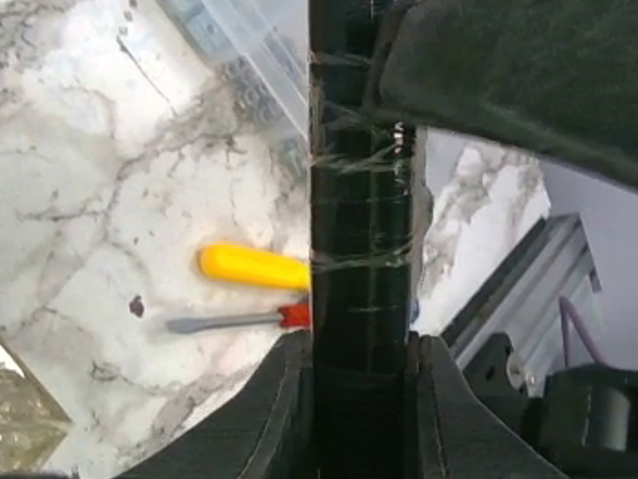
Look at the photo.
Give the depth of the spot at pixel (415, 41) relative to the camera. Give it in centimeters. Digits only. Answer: 9.1
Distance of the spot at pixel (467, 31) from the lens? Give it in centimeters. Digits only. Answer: 8.8
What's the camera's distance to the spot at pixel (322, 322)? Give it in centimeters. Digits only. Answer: 11.7
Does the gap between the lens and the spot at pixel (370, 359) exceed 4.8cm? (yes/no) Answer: Yes
